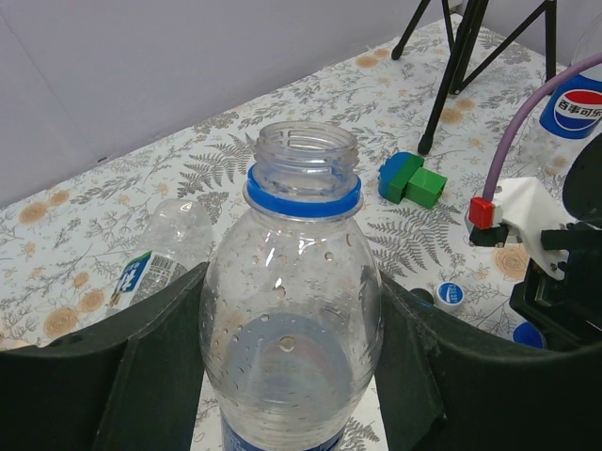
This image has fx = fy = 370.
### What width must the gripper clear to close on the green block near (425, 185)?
About 4.1 cm

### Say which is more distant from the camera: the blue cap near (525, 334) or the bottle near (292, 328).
The blue cap

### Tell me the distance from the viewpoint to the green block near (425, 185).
About 46.0 cm

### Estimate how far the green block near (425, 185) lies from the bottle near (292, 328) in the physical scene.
About 40.5 cm

